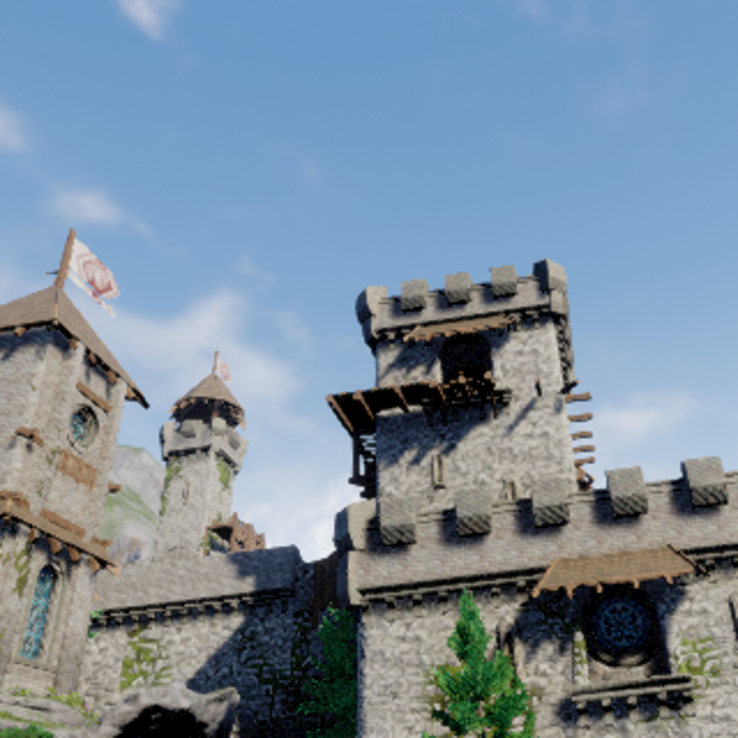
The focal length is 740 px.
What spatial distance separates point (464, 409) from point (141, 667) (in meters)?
23.9

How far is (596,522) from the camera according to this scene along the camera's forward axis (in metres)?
26.8

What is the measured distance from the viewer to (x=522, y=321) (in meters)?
39.6

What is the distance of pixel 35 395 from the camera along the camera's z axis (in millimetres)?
34406

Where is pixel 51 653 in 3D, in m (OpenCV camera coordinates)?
(-12.37, 11.73, 32.03)

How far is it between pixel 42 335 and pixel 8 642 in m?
13.2

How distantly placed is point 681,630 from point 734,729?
3.56 meters

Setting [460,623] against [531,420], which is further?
[531,420]

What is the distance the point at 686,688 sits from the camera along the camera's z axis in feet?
74.7

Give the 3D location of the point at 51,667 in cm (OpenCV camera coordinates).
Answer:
(-1223, 1214, 3160)

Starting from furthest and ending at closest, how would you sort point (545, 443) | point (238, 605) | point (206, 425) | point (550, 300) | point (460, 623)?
point (206, 425) → point (238, 605) → point (550, 300) → point (545, 443) → point (460, 623)

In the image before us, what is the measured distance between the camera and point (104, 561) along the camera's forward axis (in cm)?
3544

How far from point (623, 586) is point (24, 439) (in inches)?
981

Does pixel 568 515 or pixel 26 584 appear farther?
pixel 26 584

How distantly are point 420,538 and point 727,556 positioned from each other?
11.6 meters

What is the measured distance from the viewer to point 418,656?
1048 inches

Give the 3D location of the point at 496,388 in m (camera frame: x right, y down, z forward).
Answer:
(6.88, 1.17, 37.57)

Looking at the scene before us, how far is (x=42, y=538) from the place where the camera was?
1292 inches

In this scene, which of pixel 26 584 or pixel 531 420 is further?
pixel 531 420

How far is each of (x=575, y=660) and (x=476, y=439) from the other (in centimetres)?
1387

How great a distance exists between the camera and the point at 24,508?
105 ft

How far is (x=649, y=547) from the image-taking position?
25643mm

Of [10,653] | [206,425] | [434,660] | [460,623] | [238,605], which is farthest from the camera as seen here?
[206,425]
